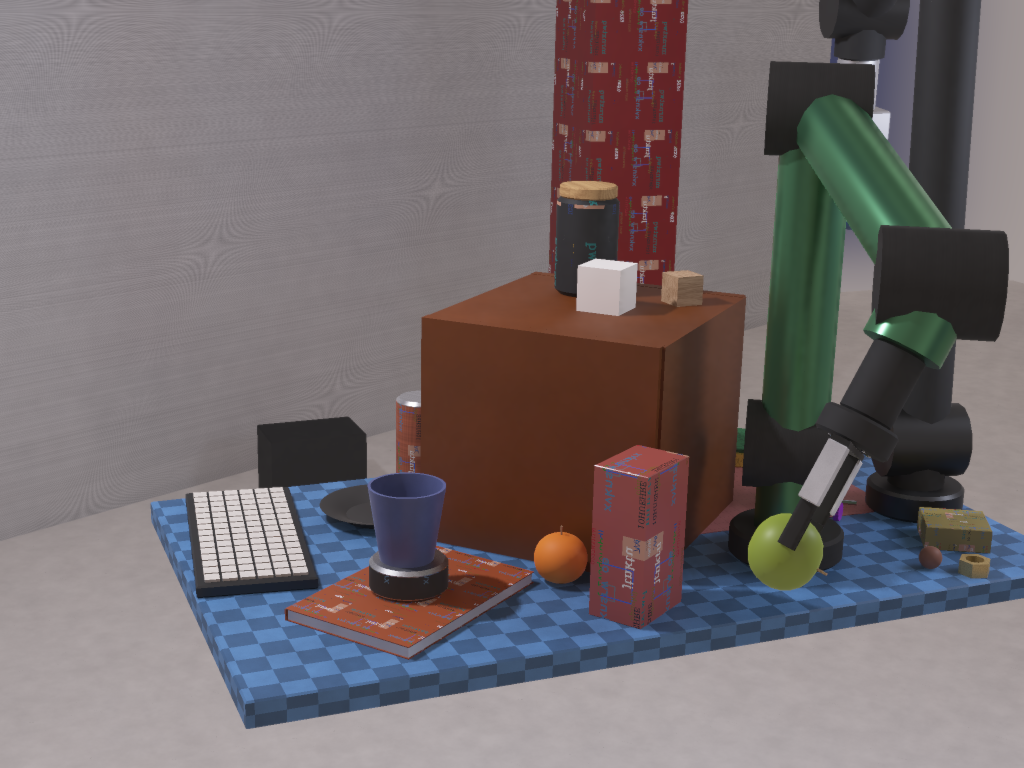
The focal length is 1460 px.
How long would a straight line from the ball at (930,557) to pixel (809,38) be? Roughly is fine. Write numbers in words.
five hundred sixteen centimetres

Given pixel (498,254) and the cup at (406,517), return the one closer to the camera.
the cup at (406,517)

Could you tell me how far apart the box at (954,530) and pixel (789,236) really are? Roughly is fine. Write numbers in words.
forty-three centimetres

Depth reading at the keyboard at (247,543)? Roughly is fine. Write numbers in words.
one hundred sixty-seven centimetres

